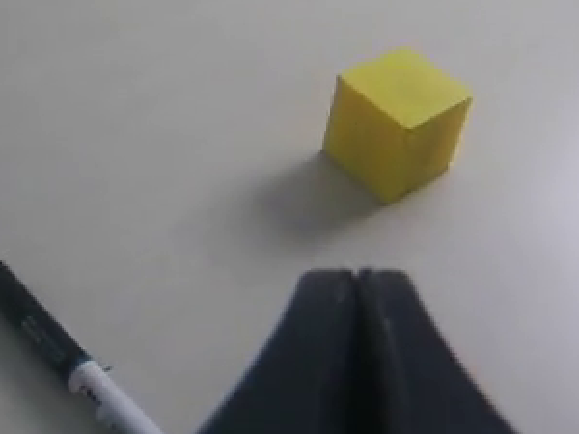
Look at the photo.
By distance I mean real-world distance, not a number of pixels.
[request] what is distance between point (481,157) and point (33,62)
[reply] That's roughly 293 millimeters.
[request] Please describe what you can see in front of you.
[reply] I see a pale, plain surface with a yellow cube in the upper right, casting a soft shadow to its left. A black and white marker lies at the lower left, partly cut off by the edge of the view. My dark gripper fingers are blurry at the bottom of the image.
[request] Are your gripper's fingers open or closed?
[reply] Closed, or nearly so
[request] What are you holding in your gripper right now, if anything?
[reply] Nothing
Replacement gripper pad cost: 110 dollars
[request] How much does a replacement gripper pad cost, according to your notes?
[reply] 110 dollars
